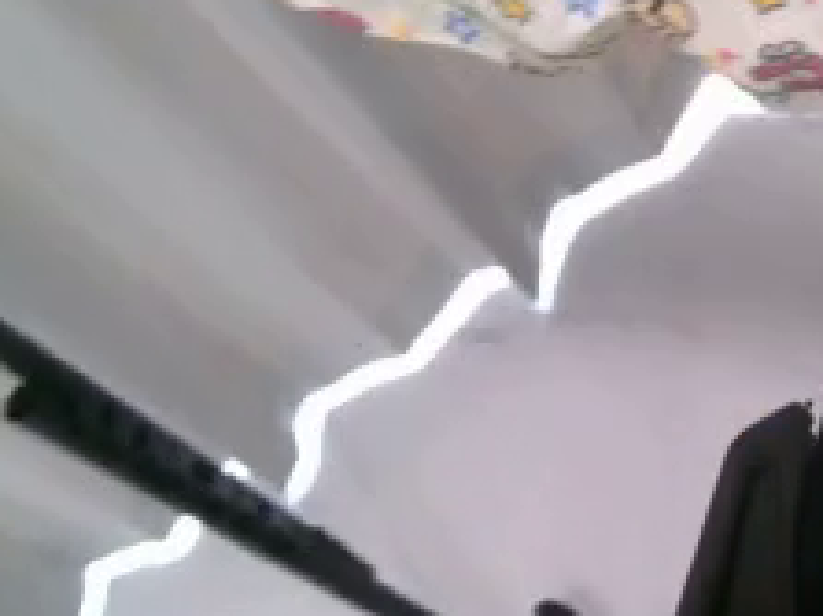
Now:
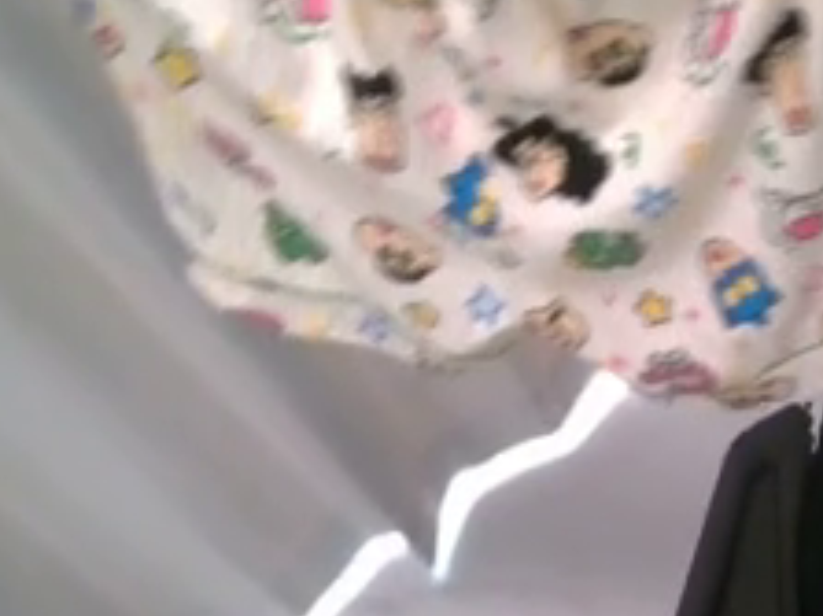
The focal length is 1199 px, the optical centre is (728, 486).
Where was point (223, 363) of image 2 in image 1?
[302, 75]
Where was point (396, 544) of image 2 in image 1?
[497, 277]
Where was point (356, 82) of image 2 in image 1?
out of view
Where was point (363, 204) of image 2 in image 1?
out of view
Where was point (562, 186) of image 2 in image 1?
out of view
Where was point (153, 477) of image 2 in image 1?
[247, 205]
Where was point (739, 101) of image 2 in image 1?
out of view
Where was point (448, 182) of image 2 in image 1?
out of view
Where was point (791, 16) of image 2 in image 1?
out of view
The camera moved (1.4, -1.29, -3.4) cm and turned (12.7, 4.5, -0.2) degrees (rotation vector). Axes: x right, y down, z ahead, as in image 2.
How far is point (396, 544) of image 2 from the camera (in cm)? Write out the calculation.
In image 1: (497, 277)
Lens distortion: small
With the camera's turn undone = (497, 277) rotated by (-12.7, -4.5, 0.2) degrees = (402, 543)
Shift in x = 402 - 396 = 6 px, too small to triangulate
Depth by eye ~ 159.5 cm
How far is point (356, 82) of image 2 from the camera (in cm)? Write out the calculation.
In image 1: out of view, so can't triangulate
Depth by eye ~ 63.0 cm
